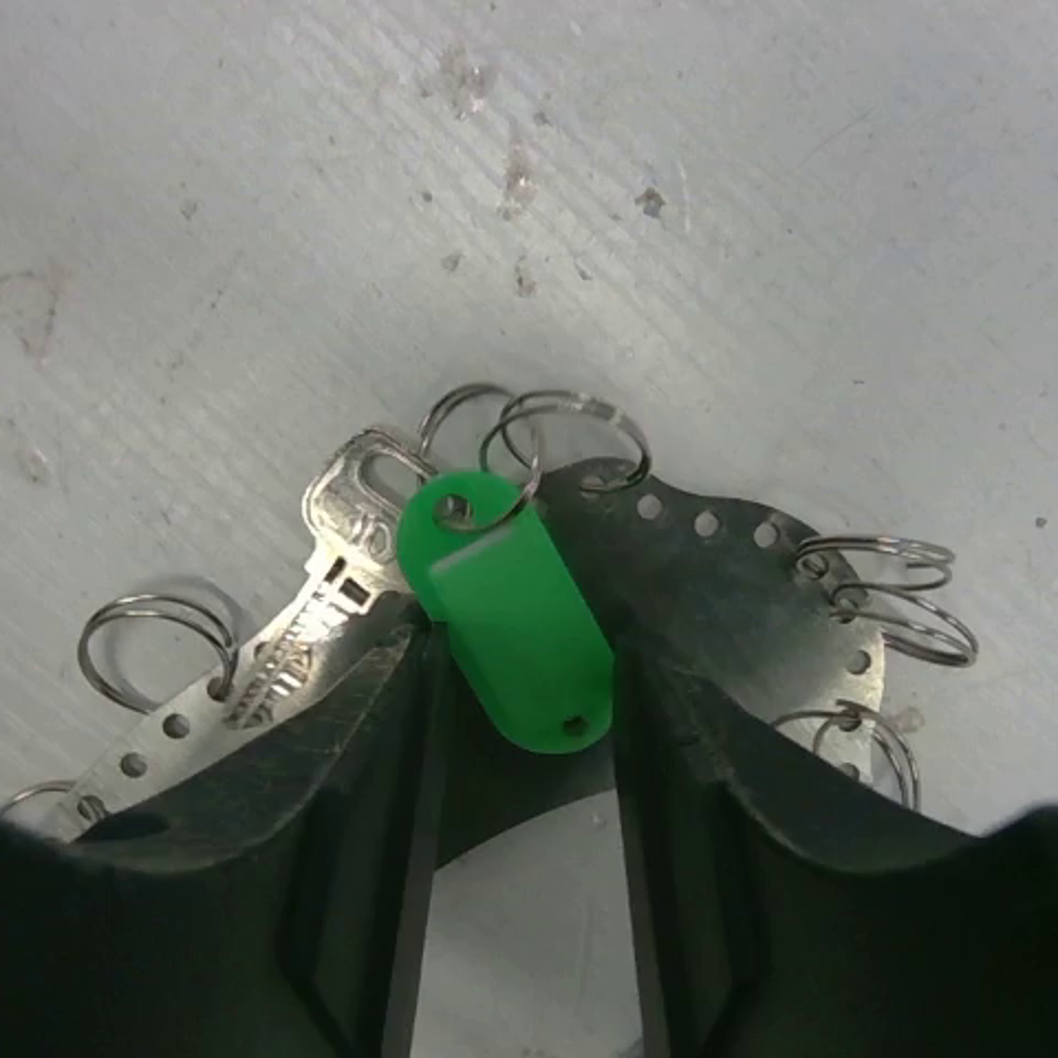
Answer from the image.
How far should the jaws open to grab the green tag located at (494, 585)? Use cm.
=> 2.0 cm.
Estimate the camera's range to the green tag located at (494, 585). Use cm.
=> 14.0 cm.
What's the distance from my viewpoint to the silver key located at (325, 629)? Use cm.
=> 15.3 cm.
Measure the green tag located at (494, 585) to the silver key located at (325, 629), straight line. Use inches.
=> 1.2 in.
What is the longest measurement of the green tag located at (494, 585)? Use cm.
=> 4.6 cm.
